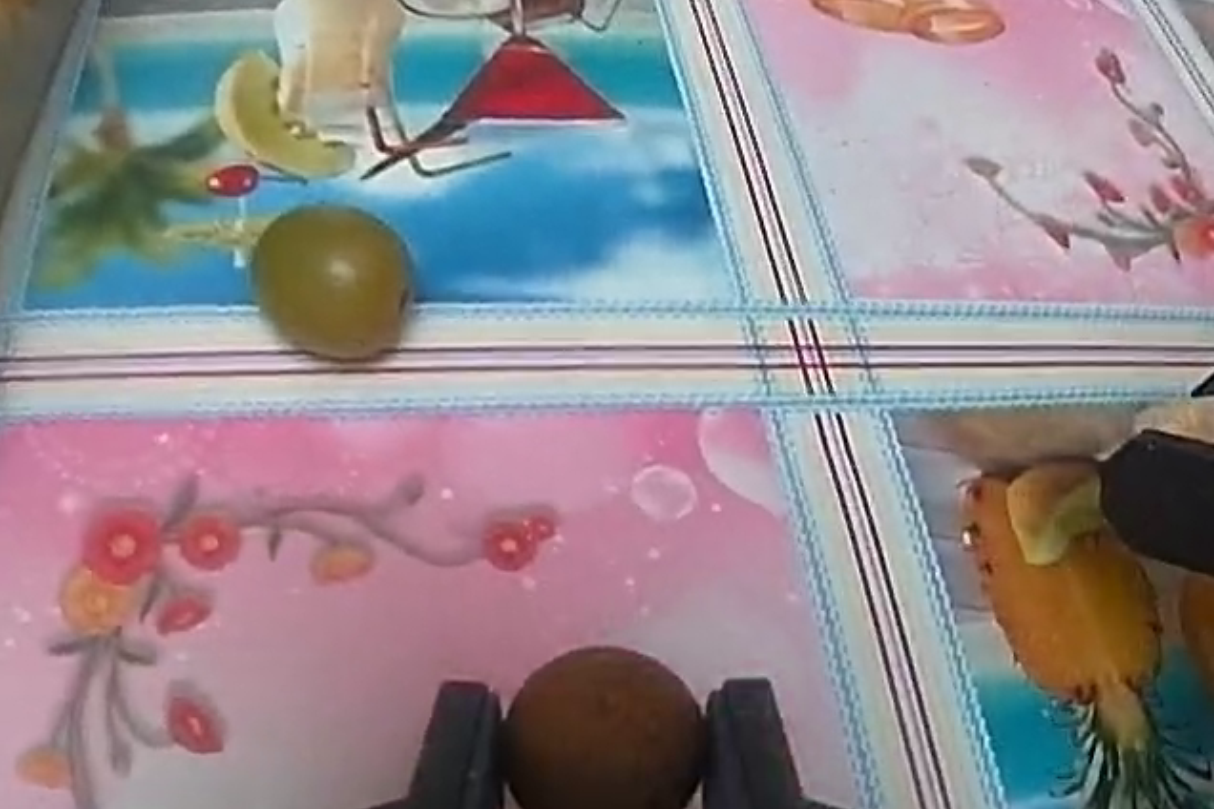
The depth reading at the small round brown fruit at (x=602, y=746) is 4.3 inches.
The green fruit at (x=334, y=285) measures 1.0 inches across.
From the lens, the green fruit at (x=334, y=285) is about 6.6 inches away.
